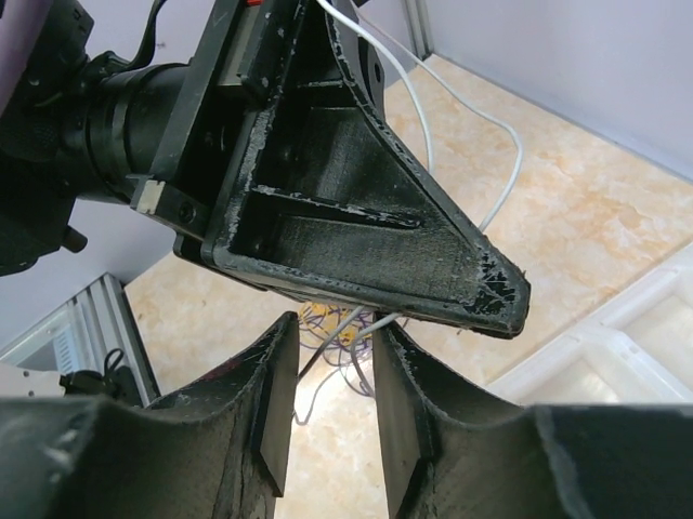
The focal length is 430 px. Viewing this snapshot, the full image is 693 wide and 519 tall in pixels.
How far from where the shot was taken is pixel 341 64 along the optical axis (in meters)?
0.127

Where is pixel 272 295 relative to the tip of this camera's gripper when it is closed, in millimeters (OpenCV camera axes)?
(-105, 28, 473)

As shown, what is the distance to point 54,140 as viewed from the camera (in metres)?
0.163

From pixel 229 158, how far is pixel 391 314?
0.236ft

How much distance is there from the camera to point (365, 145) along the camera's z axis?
129 mm

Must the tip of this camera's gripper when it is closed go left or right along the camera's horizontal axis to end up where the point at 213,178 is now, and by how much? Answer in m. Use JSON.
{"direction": "left", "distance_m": 0.037}

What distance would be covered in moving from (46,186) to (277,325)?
0.470ft

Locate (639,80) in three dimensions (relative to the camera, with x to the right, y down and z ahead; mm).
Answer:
(346, -216, 495)

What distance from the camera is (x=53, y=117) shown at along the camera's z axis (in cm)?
16.1

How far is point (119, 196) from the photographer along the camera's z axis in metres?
0.170

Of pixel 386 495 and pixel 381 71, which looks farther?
pixel 381 71

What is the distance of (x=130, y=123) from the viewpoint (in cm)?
14.8

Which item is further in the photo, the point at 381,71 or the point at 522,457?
the point at 381,71

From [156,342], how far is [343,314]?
0.307m

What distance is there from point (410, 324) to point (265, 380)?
1.508ft

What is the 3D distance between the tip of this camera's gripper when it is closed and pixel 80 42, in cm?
13.6

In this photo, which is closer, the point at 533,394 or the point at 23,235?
the point at 23,235

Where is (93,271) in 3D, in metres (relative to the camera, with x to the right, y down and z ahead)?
(-0.452, 0.016, 0.753)

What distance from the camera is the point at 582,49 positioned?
532 mm

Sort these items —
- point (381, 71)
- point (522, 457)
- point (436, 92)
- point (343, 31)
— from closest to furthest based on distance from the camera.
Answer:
1. point (522, 457)
2. point (343, 31)
3. point (381, 71)
4. point (436, 92)

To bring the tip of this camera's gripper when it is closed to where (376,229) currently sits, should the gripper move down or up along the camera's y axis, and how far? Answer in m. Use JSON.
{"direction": "up", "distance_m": 0.030}

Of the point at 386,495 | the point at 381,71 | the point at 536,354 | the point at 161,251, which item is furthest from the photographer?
the point at 161,251

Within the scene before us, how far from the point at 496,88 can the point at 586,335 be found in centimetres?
45.4

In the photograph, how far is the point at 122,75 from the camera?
0.158 metres

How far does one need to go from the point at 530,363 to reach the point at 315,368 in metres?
0.255

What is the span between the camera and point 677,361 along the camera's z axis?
42.0cm

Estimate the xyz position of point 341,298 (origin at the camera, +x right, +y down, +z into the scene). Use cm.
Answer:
(-0.1, 1.0, 12.1)
